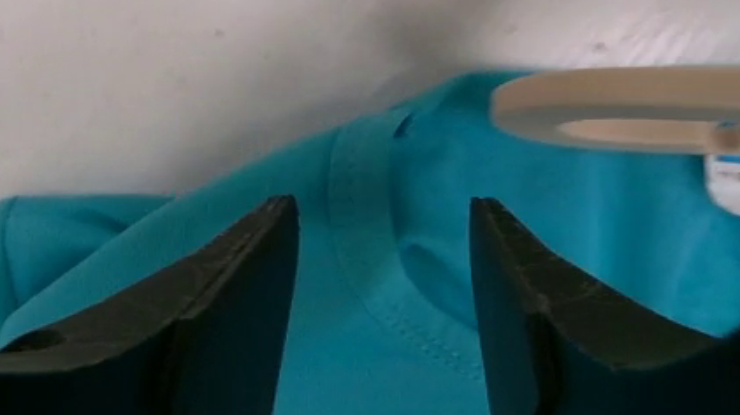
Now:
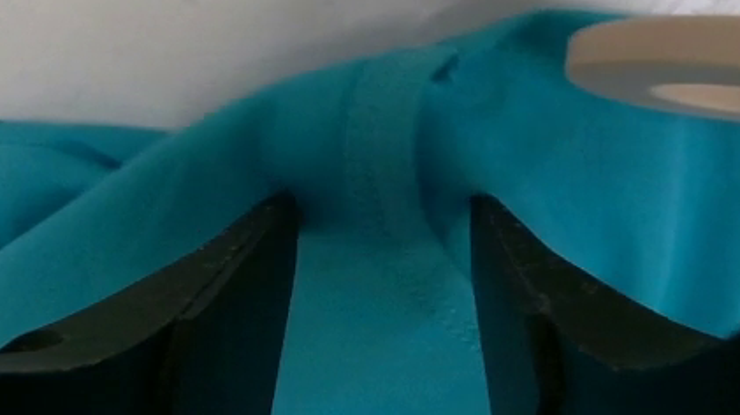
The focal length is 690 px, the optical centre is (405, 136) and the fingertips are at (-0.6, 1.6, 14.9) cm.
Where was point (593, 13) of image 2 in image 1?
[511, 71]
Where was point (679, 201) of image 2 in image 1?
[597, 217]
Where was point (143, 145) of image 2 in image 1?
[147, 210]
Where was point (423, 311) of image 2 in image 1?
[396, 334]
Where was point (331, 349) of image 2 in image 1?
[315, 371]
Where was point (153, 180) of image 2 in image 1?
[157, 238]
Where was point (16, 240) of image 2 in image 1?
[36, 295]
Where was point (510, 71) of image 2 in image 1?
[450, 124]
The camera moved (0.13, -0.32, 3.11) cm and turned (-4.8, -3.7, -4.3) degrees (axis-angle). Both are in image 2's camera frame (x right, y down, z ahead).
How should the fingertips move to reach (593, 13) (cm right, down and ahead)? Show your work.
Same point in image 1: (511, 71)
Lens distortion: small
Corrected for the turn = (511, 71) rotated by (4.8, 3.7, 4.3) degrees = (565, 21)
Shift in x = 565 − 593 = -28 px
Pixels from centre = 565 − 405 = 160 px
Depth = (focal length × move right − pixels from centre × move ahead) / shift = (690 × 0.13 − 160 × 3.11) / (-28) = (89.7 − 497.6) / (-28) = -407.9 / (-28) = 14.6 cm
Right of the camera = (x − centre x) × depth / focal length = (593 − 405) × 14.6 / 690 = 4.0 cm
Down from the camera = (y − centre y) × depth / focal length = (13 − 136) × 14.6 / 690 = -2.6 cm
Offset = (right, down, depth) − fingertips = (4.0, -2.6, 14.6) − (-0.6, 1.6, 14.9) = (4.6, -4.2, -0.3) cm
Between the fingers? no
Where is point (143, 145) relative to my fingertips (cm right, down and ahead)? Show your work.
Same point in image 1: (147, 210)
Lens distortion: small
Corrected for the turn = (147, 210) rotated by (4.8, 3.7, 4.3) degrees = (195, 134)
Shift in x = 195 − 143 = 52 px
Pixels from centre = 195 − 405 = -210 px
Depth = (focal length × move right − pixels from centre × move ahead) / shift = (690 × 0.13 − (-210) × 3.11) / 52 = (89.7 − (-653.1)) / 52 = 742.8 / 52 = 14.3 cm
Right of the camera = (x − centre x) × depth / focal length = (143 − 405) × 14.3 / 690 = -5.4 cm
Down from the camera = (y − centre y) × depth / focal length = (145 − 136) × 14.3 / 690 = 0.2 cm
Offset = (right, down, depth) − fingertips = (-5.4, 0.2, 14.3) − (-0.6, 1.6, 14.9) = (-4.8, -1.4, -0.6) cm
Between the fingers? maybe
